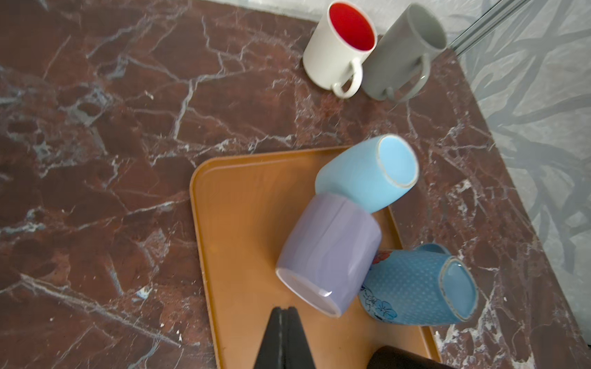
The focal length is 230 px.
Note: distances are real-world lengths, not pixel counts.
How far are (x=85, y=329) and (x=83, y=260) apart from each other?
2.12 inches

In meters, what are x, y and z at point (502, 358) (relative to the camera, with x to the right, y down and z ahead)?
(0.324, 0.255, 0.378)

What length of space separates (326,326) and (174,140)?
0.267 meters

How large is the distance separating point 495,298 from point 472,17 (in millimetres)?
613

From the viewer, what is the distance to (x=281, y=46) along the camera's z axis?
0.379 metres

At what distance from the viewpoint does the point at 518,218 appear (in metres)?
0.520

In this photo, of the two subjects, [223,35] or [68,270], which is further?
[223,35]

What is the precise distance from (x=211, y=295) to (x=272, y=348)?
18.7 centimetres

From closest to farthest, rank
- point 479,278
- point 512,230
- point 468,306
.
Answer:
point 468,306
point 479,278
point 512,230

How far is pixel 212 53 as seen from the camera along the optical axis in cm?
32.1

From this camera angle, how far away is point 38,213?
0.196 meters

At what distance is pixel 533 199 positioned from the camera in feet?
1.932

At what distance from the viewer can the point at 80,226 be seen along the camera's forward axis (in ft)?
0.674

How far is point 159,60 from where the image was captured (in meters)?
0.286

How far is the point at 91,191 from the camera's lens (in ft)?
0.710

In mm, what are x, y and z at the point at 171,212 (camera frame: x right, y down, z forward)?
(-132, 27, 241)

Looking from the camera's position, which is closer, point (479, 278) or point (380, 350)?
point (380, 350)
